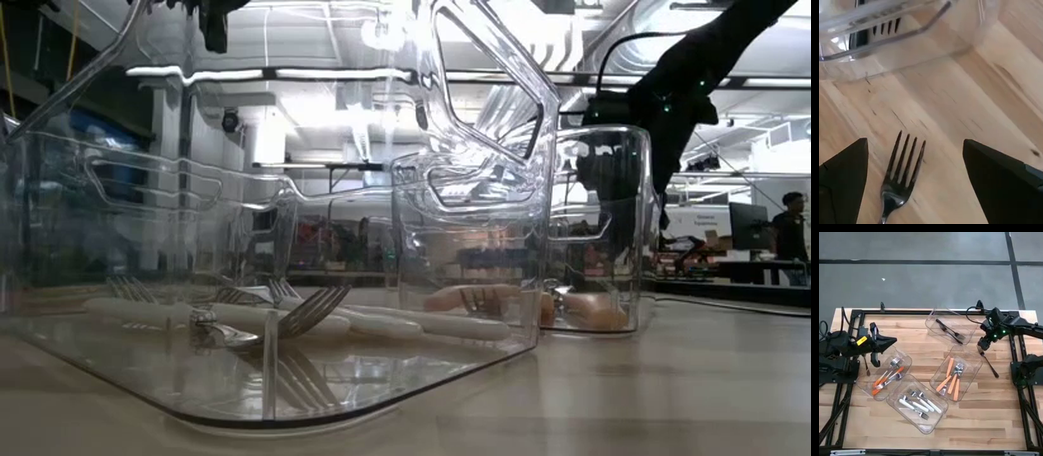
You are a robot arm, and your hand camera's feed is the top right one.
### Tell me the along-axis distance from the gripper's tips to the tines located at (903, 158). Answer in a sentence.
Along where the gripper points, the separation between its tips and the tines located at (903, 158) is 4.5 centimeters.

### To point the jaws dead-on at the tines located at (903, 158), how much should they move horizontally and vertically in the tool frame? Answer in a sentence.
The planar move that aligns the end effector with the tines located at (903, 158) is 0.9 centimeters to the left and 3.8 centimeters down.

